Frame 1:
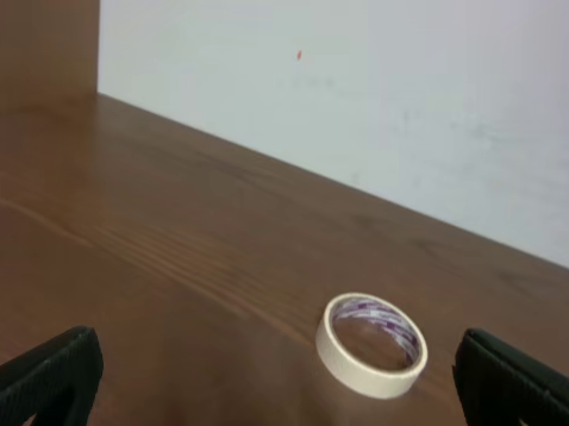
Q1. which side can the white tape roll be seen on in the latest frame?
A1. Right

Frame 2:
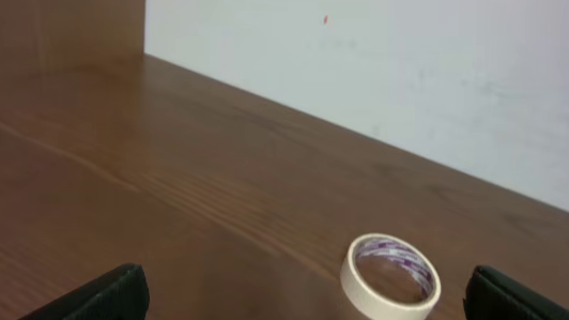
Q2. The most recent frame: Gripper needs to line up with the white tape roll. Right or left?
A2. Right

